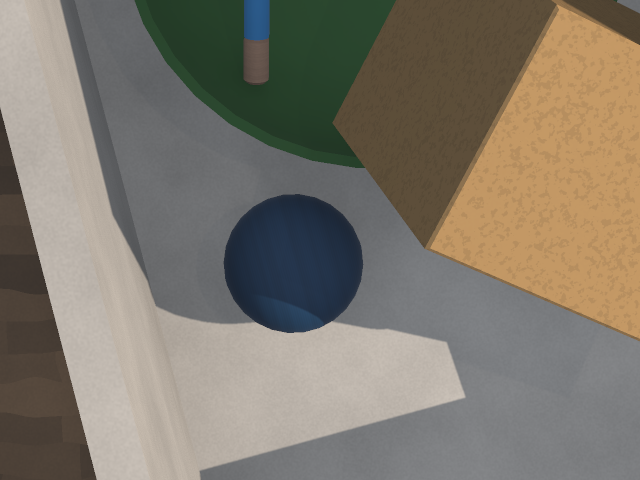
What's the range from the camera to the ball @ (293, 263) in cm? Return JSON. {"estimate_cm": 57.4}
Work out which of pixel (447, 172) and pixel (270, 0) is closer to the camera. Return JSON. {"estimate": "pixel (447, 172)"}
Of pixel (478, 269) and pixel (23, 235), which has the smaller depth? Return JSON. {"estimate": "pixel (478, 269)"}
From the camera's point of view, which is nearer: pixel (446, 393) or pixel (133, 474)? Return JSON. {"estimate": "pixel (133, 474)"}
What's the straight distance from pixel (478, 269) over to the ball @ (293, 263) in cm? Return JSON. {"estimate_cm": 10.2}
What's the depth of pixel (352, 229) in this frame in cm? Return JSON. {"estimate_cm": 58.9}
